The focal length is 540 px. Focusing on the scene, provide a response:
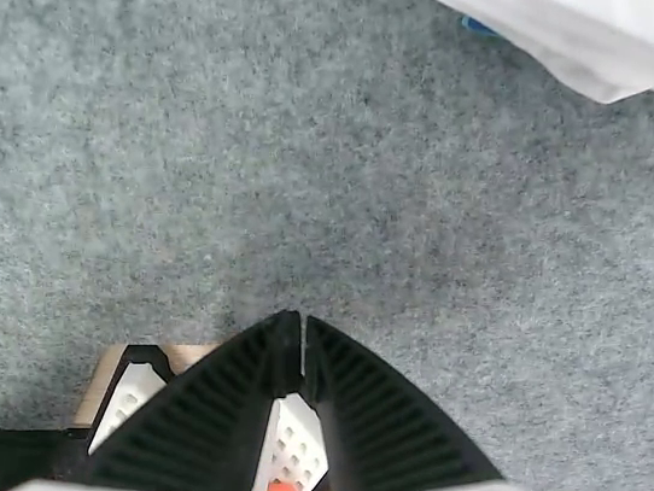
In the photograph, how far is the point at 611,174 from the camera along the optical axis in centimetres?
19.0

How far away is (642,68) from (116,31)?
0.153 meters

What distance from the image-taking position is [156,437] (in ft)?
0.294

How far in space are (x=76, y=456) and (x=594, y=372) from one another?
24.5 cm

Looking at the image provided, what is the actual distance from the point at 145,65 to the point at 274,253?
8.1cm

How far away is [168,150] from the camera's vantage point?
196 mm

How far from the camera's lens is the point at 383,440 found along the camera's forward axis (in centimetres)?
9.2

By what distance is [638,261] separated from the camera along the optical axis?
0.206 meters

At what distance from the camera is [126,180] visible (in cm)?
20.3

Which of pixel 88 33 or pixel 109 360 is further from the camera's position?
pixel 109 360

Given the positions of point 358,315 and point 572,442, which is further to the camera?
point 572,442

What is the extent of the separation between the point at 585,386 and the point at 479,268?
0.079 meters

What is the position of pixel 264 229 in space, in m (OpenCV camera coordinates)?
(-0.024, -0.006, 0.209)

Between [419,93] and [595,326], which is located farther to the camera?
[595,326]

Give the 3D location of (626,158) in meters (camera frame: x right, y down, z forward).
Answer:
(0.104, -0.030, 0.187)

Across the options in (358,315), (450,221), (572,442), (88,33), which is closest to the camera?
(88,33)

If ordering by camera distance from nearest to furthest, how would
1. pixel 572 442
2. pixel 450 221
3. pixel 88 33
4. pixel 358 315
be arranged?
pixel 88 33 → pixel 450 221 → pixel 358 315 → pixel 572 442

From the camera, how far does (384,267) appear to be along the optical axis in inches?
8.42

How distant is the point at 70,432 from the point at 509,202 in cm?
23.0

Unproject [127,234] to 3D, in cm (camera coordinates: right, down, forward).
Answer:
(-7.8, -0.4, 21.4)

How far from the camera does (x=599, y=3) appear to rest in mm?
109

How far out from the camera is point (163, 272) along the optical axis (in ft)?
0.723
